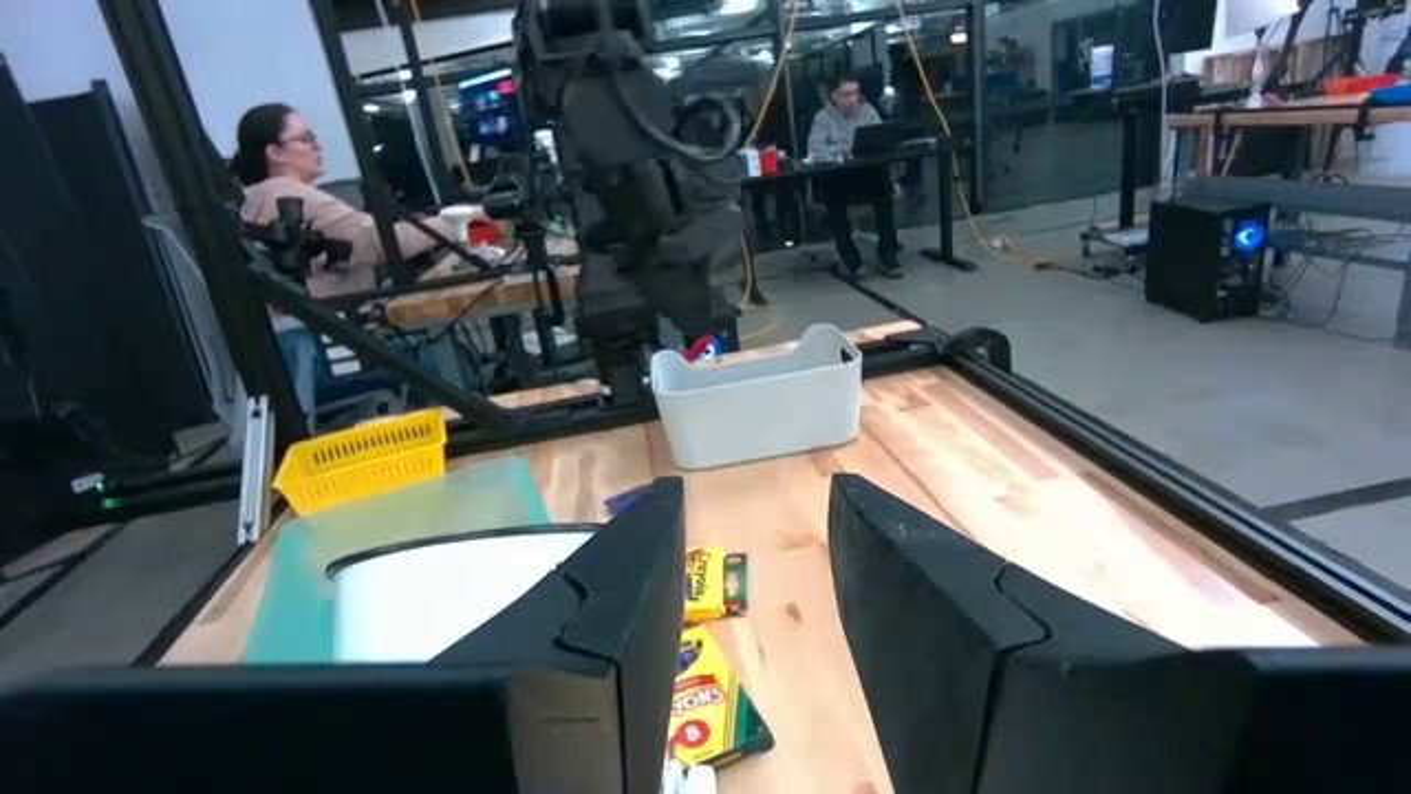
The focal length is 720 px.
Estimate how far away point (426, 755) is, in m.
0.03
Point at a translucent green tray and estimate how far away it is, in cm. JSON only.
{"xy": [481, 497], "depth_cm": 65.4}
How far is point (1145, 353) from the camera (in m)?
2.83
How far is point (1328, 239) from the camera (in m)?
2.92
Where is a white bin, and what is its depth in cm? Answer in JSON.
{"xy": [772, 406], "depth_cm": 65.4}
